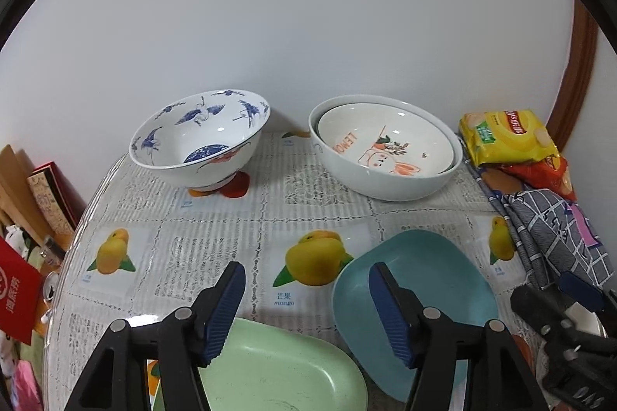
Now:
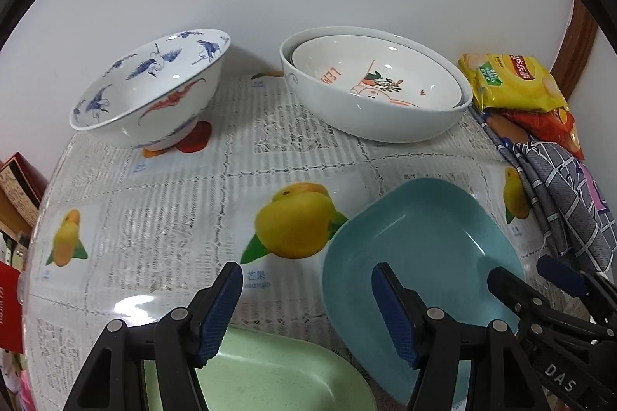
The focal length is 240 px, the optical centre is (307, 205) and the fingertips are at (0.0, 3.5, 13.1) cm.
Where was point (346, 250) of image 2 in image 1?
[352, 281]
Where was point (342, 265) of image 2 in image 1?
[349, 291]
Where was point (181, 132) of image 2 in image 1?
[225, 180]
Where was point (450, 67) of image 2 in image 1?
[447, 131]
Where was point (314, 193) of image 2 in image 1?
[330, 239]
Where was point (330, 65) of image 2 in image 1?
[348, 131]
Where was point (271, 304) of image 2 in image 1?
[293, 318]
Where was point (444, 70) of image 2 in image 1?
[442, 135]
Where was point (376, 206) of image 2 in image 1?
[377, 249]
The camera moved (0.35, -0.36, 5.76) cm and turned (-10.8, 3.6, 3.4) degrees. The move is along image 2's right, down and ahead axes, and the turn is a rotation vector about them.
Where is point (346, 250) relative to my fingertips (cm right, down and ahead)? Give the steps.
Match in image 1: (352, 281)
Lens distortion: too large to triangulate
Estimated depth: about 14.2 cm
Right of the camera = (x - centre x) * depth / focal length = (346 - 307) * 14.2 / 240 = 2.3 cm
Down from the camera = (y - centre y) * depth / focal length = (250 - 205) * 14.2 / 240 = 2.7 cm
Offset = (right, down, depth) - fingertips = (2.3, 2.7, 14.2) - (0.0, 3.5, 13.1) = (2.3, -0.8, 1.1) cm
Is that point where the fingertips would close? maybe
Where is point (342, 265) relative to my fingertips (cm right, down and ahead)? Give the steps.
Match in image 1: (349, 291)
Lens distortion: too large to triangulate
Estimated depth: about 13.9 cm
Right of the camera = (x - centre x) * depth / focal length = (342 - 307) * 13.9 / 240 = 2.0 cm
Down from the camera = (y - centre y) * depth / focal length = (265 - 205) * 13.9 / 240 = 3.5 cm
Offset = (right, down, depth) - fingertips = (2.0, 3.5, 13.9) - (0.0, 3.5, 13.1) = (2.0, 0.0, 0.8) cm
Is that point where the fingertips would close? maybe
